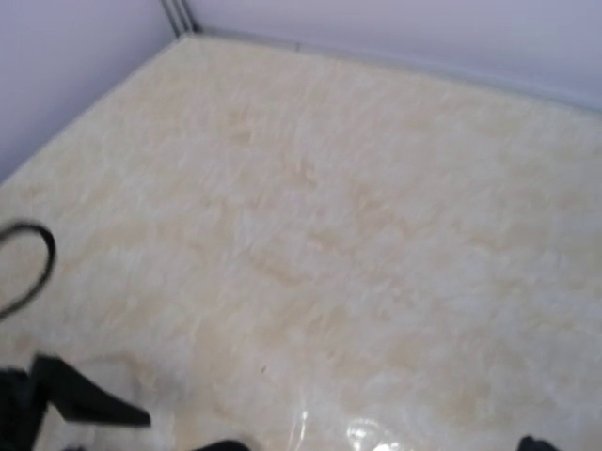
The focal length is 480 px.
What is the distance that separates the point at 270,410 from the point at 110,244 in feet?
0.91

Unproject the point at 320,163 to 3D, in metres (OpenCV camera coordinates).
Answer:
(0.026, -0.067, 0.513)

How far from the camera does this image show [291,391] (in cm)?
35.5

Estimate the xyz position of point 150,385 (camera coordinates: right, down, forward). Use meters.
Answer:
(-0.123, 0.136, 0.386)

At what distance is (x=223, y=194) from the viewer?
1.707 ft

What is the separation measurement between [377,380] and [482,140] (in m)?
0.28

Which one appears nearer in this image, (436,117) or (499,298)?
(499,298)

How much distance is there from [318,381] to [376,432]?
60 mm

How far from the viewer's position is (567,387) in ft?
0.99

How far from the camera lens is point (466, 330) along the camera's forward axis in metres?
0.35

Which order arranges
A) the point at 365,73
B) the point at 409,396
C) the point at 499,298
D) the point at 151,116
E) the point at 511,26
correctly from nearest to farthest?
the point at 409,396 → the point at 499,298 → the point at 511,26 → the point at 365,73 → the point at 151,116

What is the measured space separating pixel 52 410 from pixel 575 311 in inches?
17.71

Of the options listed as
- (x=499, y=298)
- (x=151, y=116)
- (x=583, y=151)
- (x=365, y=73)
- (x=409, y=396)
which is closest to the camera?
(x=409, y=396)

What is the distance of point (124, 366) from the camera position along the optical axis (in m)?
0.41

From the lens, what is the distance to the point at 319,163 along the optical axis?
51.4cm

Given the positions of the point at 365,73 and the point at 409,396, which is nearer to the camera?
the point at 409,396

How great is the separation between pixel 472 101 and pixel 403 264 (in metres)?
0.24

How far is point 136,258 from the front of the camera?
1.606ft

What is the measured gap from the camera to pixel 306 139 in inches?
21.45

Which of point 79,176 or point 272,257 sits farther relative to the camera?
point 79,176

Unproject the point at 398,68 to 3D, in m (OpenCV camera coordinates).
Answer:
(0.132, -0.204, 0.597)

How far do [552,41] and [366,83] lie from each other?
0.751 feet

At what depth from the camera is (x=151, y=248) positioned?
0.49 meters
